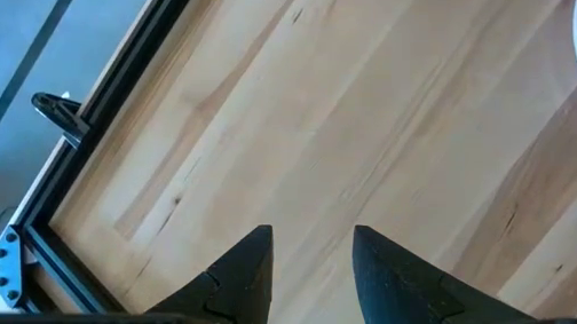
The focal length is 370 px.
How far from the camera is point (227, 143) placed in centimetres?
33.7

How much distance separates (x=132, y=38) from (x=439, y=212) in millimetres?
319

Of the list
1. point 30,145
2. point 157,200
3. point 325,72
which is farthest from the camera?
point 30,145

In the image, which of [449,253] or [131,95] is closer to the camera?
[449,253]

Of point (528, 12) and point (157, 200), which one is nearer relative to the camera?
point (528, 12)

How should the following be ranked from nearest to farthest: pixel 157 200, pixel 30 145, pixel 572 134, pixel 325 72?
pixel 572 134, pixel 325 72, pixel 157 200, pixel 30 145

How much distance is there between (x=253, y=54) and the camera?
1.115 feet

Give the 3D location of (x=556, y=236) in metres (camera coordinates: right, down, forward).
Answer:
(0.185, 0.051, 0.253)

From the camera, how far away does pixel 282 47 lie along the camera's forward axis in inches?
13.09

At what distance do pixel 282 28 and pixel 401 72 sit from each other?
11.3cm

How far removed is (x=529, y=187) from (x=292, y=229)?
0.178 meters

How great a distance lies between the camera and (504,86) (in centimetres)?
27.5

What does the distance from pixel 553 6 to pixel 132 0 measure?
62.18 inches

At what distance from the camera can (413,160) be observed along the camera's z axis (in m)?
0.288

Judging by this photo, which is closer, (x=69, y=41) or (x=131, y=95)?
(x=131, y=95)

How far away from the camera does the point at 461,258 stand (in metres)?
0.269

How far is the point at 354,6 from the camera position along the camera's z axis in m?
0.317

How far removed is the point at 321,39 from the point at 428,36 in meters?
0.087

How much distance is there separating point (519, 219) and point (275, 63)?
0.749 ft

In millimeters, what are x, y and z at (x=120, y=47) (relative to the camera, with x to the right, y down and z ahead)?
(-165, -113, 366)

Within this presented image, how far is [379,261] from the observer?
0.082 metres

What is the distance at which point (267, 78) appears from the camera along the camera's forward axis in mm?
333

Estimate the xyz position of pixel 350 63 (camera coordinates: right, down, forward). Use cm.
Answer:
(5.2, -8.2, 31.2)
